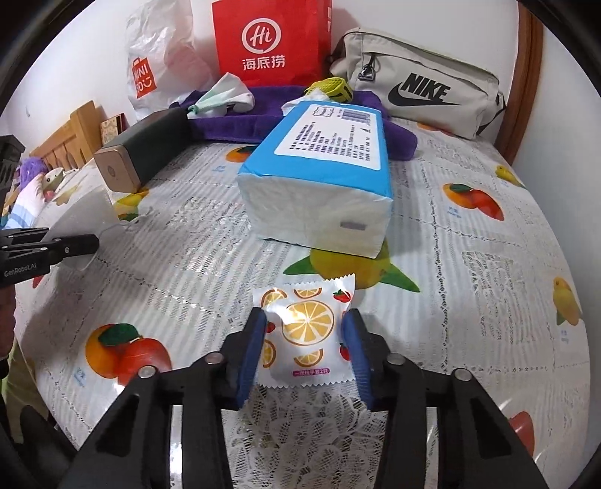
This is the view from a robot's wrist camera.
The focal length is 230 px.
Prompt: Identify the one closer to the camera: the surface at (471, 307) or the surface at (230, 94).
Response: The surface at (471, 307)

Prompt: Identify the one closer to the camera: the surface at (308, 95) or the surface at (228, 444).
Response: The surface at (228, 444)

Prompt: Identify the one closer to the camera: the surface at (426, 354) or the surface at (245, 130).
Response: The surface at (426, 354)

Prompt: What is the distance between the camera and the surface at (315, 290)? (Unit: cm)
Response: 12.3 cm

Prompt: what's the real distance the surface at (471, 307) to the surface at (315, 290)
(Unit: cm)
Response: 10.8 cm

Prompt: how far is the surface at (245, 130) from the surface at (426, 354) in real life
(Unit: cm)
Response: 28.9 cm

